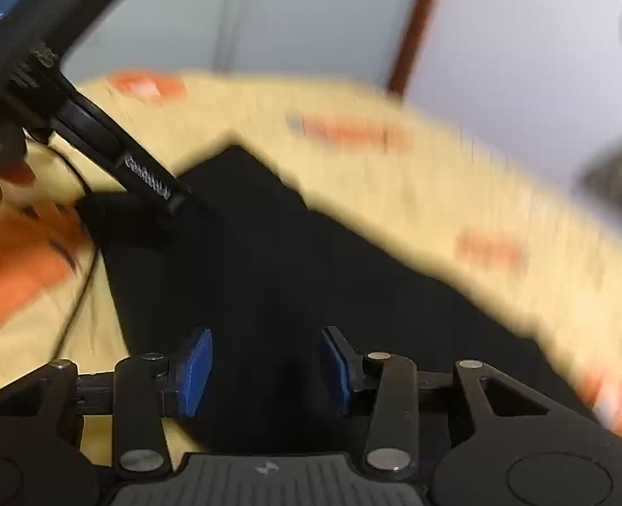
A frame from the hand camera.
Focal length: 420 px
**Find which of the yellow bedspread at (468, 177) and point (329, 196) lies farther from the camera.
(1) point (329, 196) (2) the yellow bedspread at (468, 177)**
(2) the yellow bedspread at (468, 177)

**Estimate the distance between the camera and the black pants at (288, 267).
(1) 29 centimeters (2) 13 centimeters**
(1) 29 centimeters

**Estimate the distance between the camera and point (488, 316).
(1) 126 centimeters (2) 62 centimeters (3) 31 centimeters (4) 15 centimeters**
(3) 31 centimeters

